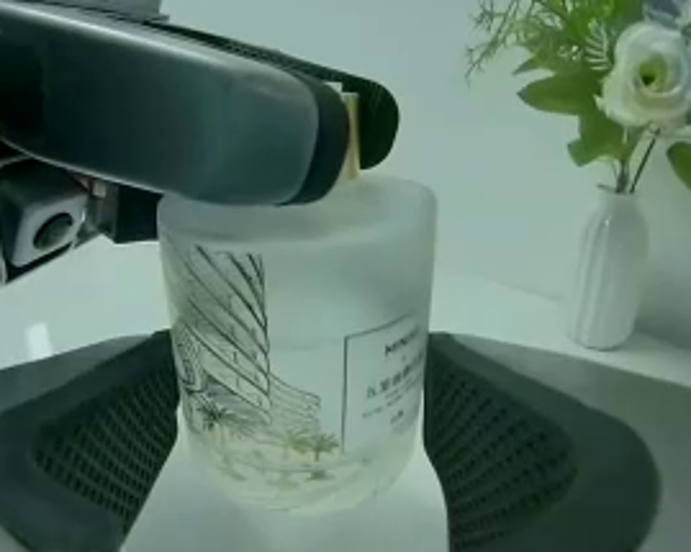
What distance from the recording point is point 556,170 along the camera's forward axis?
354mm

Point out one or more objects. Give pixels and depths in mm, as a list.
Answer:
- small bottle (296, 345): 79 mm

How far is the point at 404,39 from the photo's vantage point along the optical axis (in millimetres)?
405

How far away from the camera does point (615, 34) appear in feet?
0.57

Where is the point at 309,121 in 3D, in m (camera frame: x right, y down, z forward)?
(-0.005, -0.024, 0.059)

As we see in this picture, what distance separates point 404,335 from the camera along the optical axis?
0.293 ft

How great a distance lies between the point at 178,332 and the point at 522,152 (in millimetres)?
381

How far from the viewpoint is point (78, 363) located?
0.249ft

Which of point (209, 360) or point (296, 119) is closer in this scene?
point (296, 119)

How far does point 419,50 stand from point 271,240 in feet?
1.39

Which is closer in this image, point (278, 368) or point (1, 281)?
point (278, 368)

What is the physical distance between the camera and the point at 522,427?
0.07 meters

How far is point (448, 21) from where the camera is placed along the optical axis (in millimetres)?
359

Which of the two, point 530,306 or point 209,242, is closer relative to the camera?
point 209,242

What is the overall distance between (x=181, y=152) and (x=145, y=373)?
0.172ft

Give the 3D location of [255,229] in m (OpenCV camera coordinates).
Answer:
(-0.017, -0.008, 0.073)

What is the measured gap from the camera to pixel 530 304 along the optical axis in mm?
406

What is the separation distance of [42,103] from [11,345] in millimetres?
431
